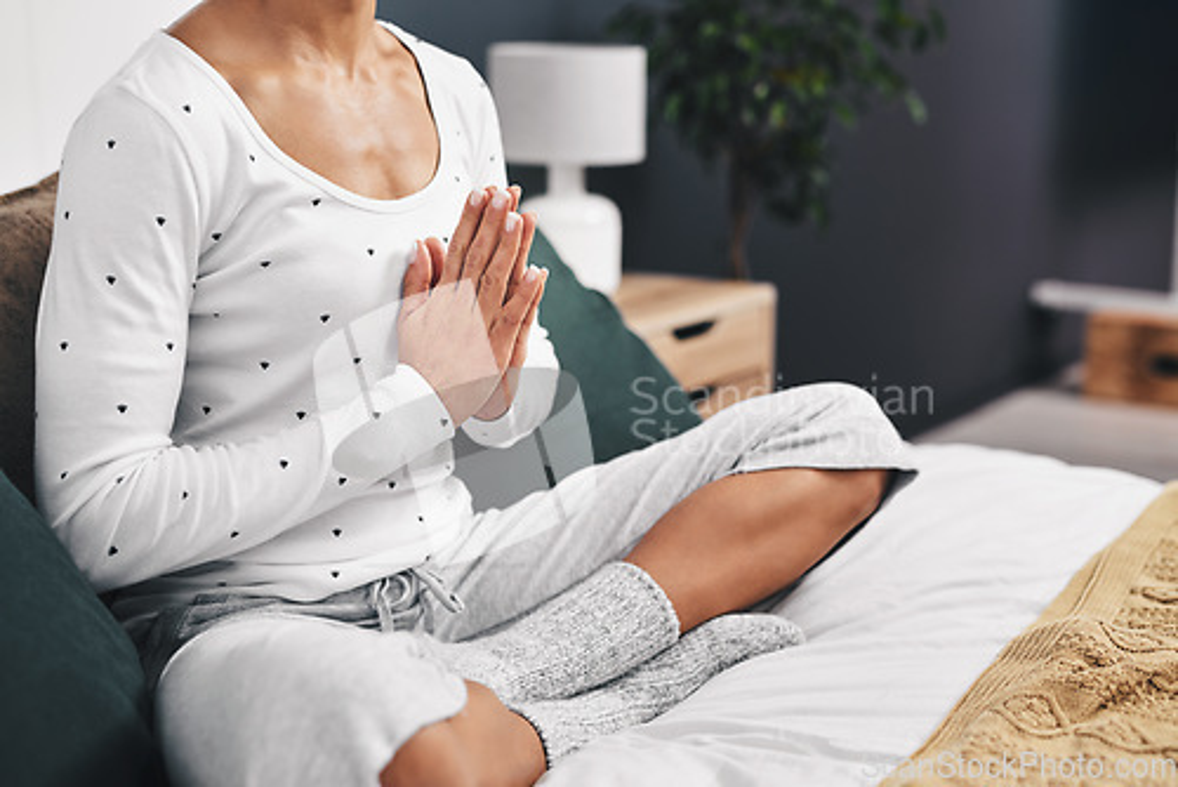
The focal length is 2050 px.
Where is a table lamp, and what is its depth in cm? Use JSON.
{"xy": [573, 140], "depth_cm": 281.0}
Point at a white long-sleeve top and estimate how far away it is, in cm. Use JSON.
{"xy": [248, 347], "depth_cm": 162.6}
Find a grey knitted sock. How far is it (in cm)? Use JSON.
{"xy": [656, 682], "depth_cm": 167.5}
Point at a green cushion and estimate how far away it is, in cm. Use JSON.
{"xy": [609, 364], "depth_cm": 217.5}
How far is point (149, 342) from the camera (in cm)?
153.6
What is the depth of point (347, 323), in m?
1.651
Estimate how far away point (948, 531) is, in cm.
199.8
